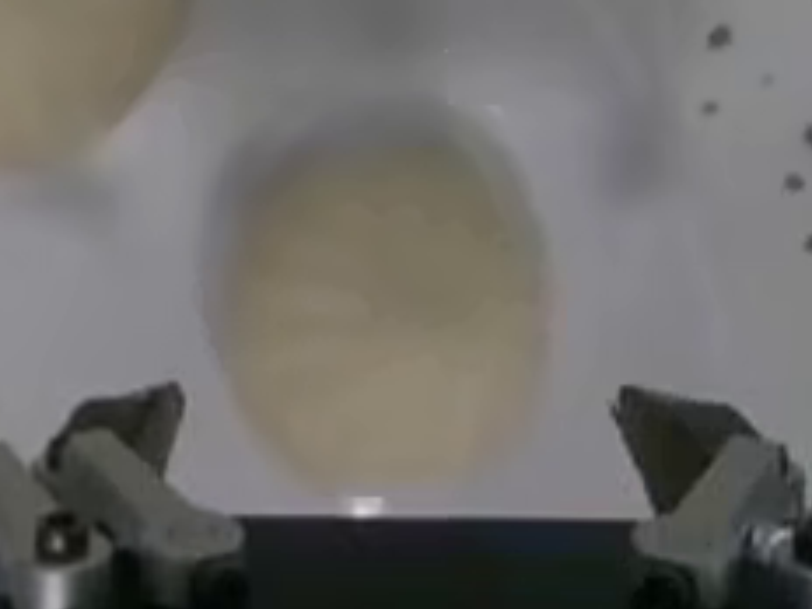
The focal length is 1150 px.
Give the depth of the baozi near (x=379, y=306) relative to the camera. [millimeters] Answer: approx. 289 mm
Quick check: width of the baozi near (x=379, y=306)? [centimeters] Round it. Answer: approx. 8 cm
